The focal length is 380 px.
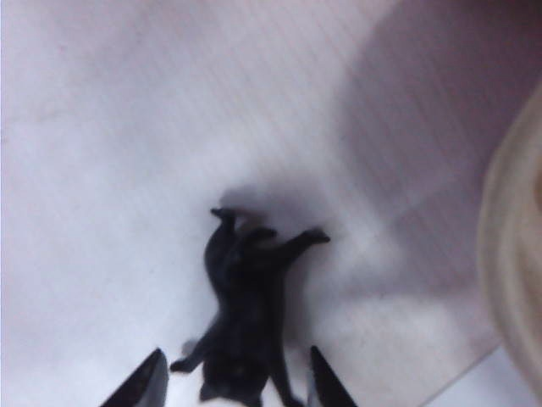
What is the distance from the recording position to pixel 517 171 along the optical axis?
0.107 m

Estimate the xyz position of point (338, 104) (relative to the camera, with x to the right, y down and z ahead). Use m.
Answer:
(0.018, -0.028, 0.111)

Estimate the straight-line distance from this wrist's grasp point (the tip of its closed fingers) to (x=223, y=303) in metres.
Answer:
0.023

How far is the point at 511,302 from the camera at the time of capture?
0.114 metres

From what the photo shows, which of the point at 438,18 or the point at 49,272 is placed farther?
the point at 49,272

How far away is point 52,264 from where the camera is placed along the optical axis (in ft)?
0.420

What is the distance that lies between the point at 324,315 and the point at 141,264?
0.061m

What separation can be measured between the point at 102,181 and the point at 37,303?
0.050 metres

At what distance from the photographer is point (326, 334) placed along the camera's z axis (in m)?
0.122

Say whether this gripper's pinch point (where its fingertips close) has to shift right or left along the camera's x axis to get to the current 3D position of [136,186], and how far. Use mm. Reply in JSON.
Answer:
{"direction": "left", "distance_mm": 35}

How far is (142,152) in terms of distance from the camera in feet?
0.391

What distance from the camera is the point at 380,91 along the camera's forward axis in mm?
109

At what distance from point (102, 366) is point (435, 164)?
0.126 metres

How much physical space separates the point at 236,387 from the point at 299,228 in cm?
5.0

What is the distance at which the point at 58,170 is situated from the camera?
123 mm

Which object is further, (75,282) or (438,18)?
(75,282)

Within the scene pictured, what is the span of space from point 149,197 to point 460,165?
0.306 ft

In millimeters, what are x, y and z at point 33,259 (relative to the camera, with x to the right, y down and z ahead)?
(-80, 19, 129)

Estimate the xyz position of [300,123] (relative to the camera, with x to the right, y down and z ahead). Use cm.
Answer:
(0.7, -2.3, 11.3)

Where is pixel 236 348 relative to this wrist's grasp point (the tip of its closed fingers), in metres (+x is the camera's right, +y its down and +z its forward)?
(-0.003, 0.006, 0.019)

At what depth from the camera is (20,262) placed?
0.129 metres

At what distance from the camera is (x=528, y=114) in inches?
4.08
